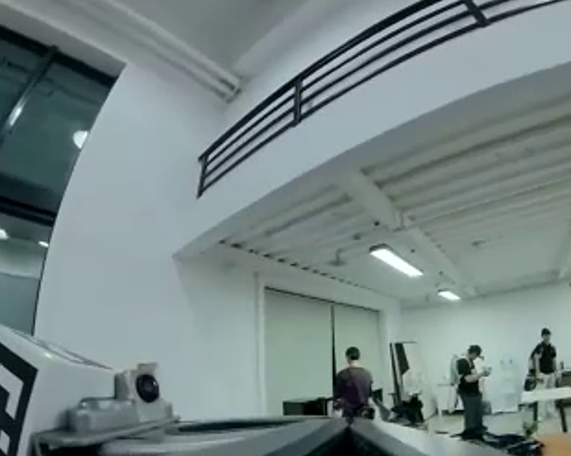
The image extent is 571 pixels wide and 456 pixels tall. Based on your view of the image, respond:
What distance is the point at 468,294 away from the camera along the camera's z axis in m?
5.153

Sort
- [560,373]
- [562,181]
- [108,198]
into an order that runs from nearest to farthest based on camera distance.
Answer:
[562,181]
[108,198]
[560,373]

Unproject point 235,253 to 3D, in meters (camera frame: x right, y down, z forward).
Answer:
(-0.638, 0.319, 3.646)

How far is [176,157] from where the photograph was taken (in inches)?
138.02

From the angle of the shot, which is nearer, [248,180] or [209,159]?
[248,180]

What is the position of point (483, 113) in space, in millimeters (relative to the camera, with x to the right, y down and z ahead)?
(976, -649, 1210)

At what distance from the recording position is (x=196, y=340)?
296.0 cm

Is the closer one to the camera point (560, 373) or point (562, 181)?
point (562, 181)

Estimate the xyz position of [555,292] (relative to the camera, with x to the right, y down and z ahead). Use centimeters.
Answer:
(546.8, 111.1, 394.8)

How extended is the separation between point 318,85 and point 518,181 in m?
1.979

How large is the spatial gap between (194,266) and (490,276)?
5.167 m

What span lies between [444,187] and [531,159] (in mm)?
782

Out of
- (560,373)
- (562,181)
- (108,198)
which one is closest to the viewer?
(562,181)

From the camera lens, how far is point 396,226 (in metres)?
2.631

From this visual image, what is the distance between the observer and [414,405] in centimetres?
448.4

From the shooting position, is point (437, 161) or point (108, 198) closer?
point (437, 161)

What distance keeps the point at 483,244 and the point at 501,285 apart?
250.3 cm

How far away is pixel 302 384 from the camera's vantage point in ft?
12.822

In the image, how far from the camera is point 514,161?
1.784 metres

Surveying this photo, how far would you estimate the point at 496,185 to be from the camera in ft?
6.897

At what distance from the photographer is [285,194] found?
6.767 feet

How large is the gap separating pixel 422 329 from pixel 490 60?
602.4 centimetres

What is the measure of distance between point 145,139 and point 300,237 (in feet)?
7.042
